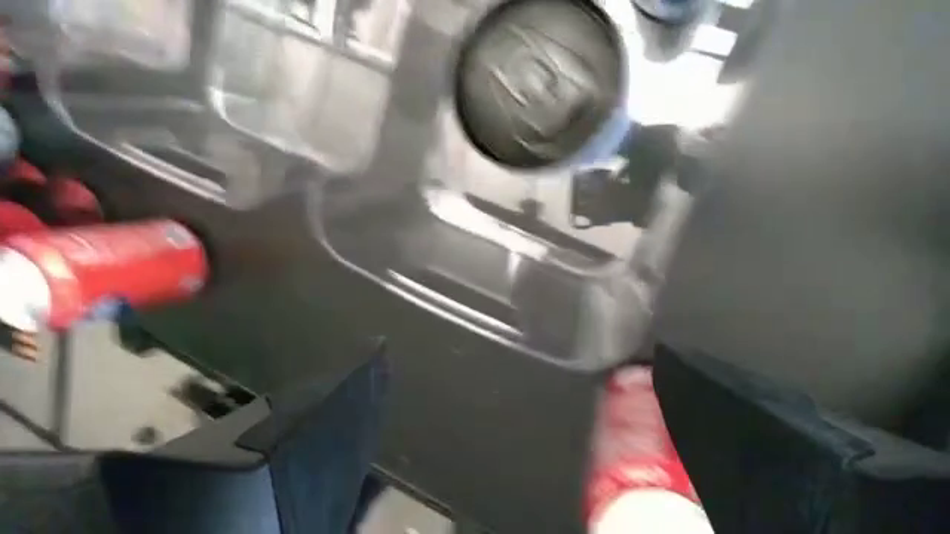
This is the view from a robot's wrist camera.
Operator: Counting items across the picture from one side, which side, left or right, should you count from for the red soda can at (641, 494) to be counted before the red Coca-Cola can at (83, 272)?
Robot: Right
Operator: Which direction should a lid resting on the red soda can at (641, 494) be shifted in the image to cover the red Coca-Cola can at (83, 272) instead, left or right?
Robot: Left
